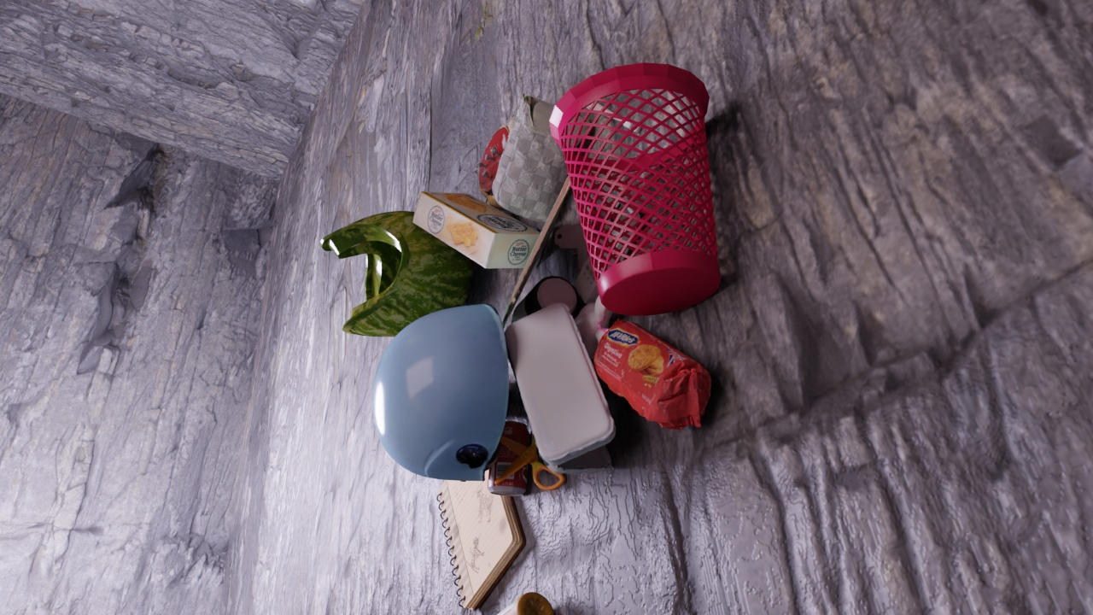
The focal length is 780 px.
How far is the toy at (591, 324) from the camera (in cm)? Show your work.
Endpoints: (599, 297), (591, 358)
Physical span ≈ 7.9 cm
Span in pixels = √((599 - 591)² + (358 - 297)²) = 62 px
Distance from the camera = focal length × physical span / span in pixels = 780 × 7.9 / 62 = 99.4 cm
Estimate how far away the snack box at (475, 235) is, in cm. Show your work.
Endpoints: (417, 201), (529, 257)
Physical span ≈ 19.7 cm
Span in pixels = √((529 - 417)² + (257 - 201)²) = 125 px
Distance from the camera = focal length × physical span / span in pixels = 780 × 19.7 / 125 = 122.9 cm
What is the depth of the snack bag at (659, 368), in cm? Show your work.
Endpoints: (597, 343), (705, 411)
Physical span ≈ 13.8 cm
Span in pixels = √((705 - 597)² + (411 - 343)²) = 128 px
Distance from the camera = focal length × physical span / span in pixels = 780 × 13.8 / 128 = 84.1 cm
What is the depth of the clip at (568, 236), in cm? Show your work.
Endpoints: (569, 202), (583, 268)
Physical span ≈ 9.6 cm
Span in pixels = √((583 - 569)² + (268 - 202)²) = 67 px
Distance from the camera = focal length × physical span / span in pixels = 780 × 9.6 / 67 = 111.8 cm
